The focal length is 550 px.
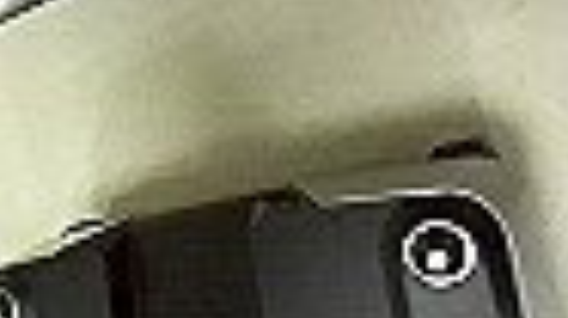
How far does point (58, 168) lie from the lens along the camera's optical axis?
999 millimetres

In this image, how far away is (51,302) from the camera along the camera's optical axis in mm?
659

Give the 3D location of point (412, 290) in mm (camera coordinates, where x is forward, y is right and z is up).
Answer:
(504, 111, -117)

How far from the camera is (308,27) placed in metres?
0.835

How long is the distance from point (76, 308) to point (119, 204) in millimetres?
331

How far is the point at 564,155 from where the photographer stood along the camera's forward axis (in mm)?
727

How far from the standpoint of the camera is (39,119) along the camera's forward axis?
1.005 metres

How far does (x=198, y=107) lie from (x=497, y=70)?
43.2 centimetres

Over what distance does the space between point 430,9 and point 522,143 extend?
0.213m

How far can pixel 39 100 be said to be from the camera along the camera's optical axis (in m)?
1.002

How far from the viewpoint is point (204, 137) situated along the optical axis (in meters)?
0.894

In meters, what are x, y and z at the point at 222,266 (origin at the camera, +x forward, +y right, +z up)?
(0.620, -0.070, -0.122)

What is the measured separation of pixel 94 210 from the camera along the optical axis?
0.975m

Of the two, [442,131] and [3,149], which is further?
[3,149]

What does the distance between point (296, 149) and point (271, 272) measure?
323mm

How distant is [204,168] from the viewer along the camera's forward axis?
897mm

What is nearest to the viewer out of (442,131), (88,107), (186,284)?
(186,284)

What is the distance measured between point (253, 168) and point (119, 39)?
329mm

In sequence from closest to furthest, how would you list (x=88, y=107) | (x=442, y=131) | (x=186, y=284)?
(x=186, y=284), (x=442, y=131), (x=88, y=107)

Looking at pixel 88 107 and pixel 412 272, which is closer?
pixel 412 272

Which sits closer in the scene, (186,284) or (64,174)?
(186,284)

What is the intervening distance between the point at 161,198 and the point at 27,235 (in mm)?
330

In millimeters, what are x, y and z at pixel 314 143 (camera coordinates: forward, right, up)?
(839, 43, 22)
